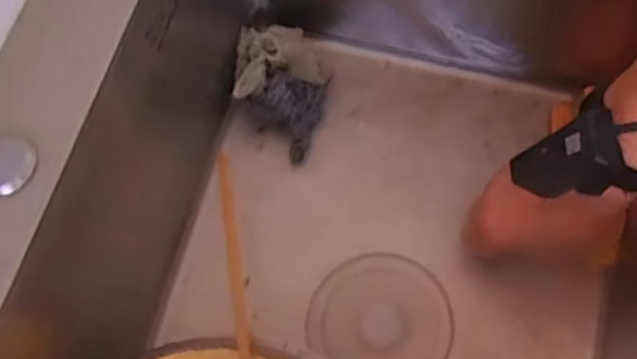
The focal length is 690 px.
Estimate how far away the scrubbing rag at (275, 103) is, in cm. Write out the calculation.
Endpoints: (293, 28), (293, 165)
Real span: about 11.4 cm
Span in pixels = 165 - 28 = 137 px
Depth = focal length * real span / span in pixels = 690 * 11.4 / 137 = 57.4 cm
